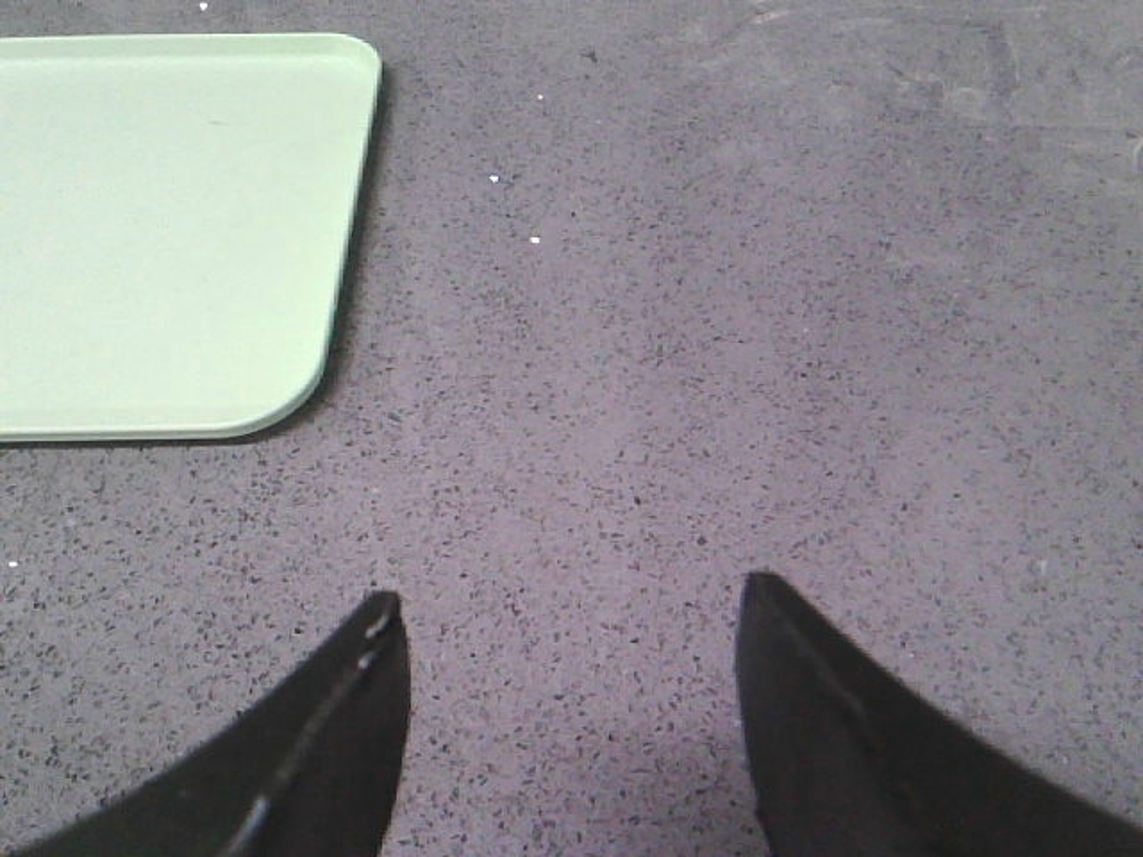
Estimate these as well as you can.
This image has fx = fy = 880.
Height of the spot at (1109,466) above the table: 0.0 centimeters
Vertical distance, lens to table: 27.2 centimeters
